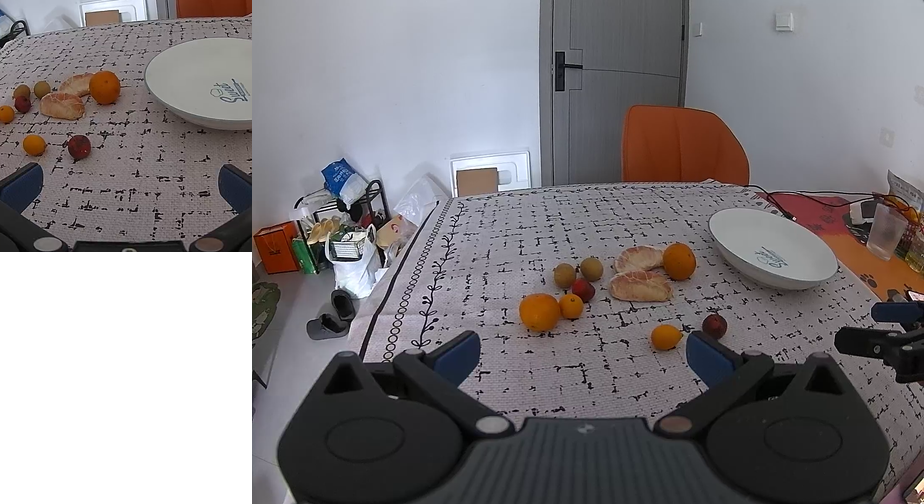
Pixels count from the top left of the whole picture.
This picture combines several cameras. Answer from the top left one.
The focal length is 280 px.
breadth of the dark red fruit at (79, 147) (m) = 0.025
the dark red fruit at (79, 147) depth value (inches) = 10.6
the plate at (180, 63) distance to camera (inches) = 14.8
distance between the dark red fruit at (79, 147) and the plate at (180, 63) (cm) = 18.8
